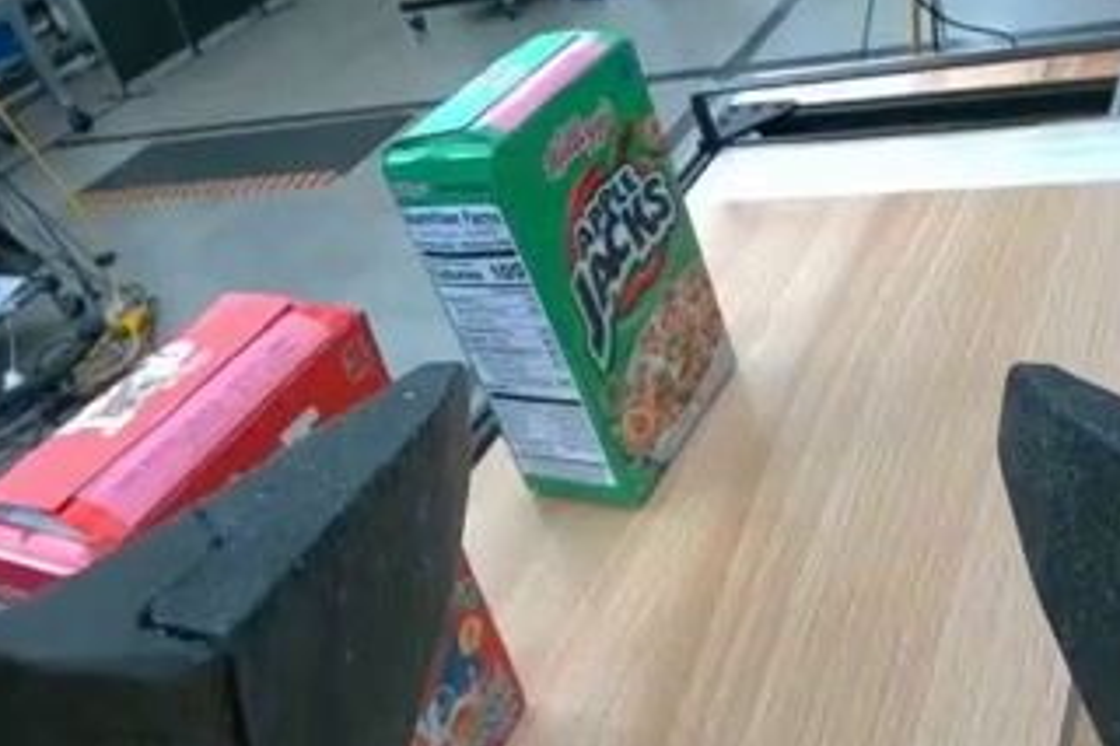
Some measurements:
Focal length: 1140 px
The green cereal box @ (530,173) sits 29.5 cm from the camera.
